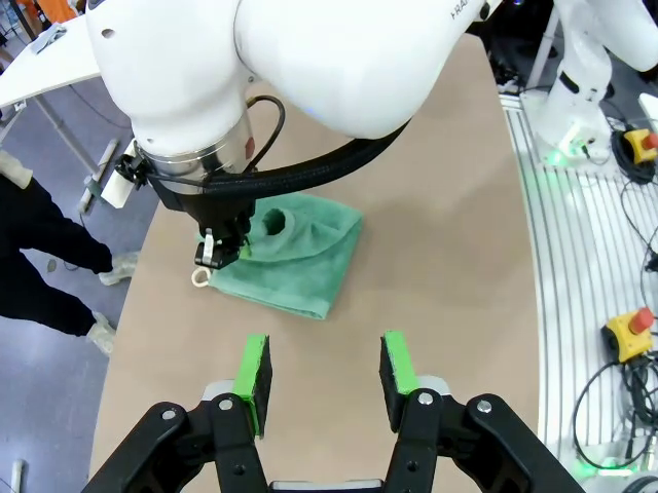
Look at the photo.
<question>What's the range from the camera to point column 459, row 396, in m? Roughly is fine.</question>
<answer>about 0.41 metres</answer>
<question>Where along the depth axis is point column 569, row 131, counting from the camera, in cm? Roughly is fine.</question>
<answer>about 66 centimetres</answer>
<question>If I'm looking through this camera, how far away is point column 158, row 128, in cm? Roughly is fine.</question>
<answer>about 22 centimetres</answer>
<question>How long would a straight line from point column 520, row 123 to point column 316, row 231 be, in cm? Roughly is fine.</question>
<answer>about 61 centimetres</answer>
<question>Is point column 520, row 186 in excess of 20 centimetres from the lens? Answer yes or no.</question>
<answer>yes</answer>
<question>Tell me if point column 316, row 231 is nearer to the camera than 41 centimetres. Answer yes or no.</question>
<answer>no</answer>
